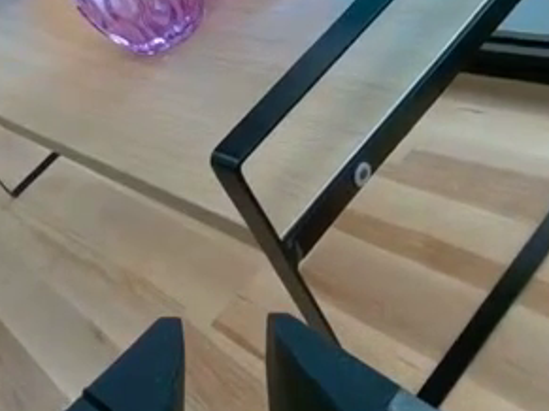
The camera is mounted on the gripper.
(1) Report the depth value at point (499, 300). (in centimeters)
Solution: About 30.7 centimeters.
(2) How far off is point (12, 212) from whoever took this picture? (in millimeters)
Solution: About 515 millimeters.
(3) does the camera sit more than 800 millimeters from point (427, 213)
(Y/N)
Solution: N.
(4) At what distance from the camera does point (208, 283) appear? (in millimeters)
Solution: About 377 millimeters.
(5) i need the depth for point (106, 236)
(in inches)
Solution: About 17.5 inches.
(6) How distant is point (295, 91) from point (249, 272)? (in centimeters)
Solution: About 22.2 centimeters.
